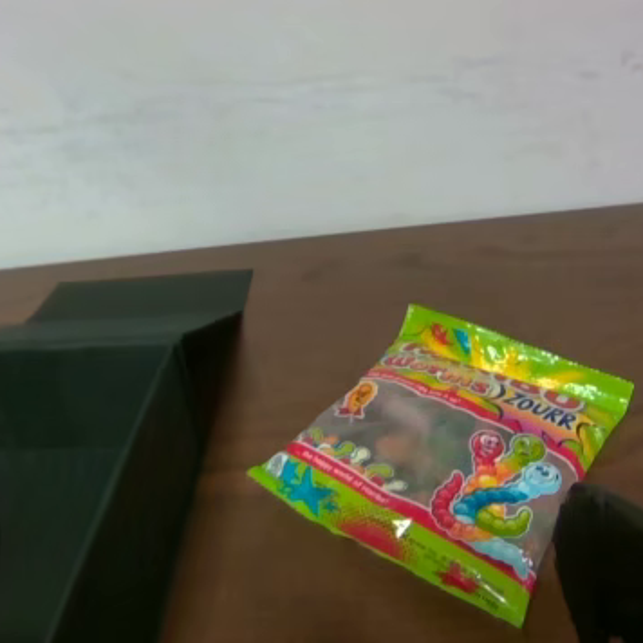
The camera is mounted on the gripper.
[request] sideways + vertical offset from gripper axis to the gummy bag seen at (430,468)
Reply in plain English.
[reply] Aligning the claw with the gummy bag seen at (430,468) in the end effector's frame takes 0.079 m to the right and 0.117 m down.
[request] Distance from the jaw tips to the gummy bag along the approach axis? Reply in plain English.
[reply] The along-axis distance from the fingertips to the gummy bag works out to 0.159 m.
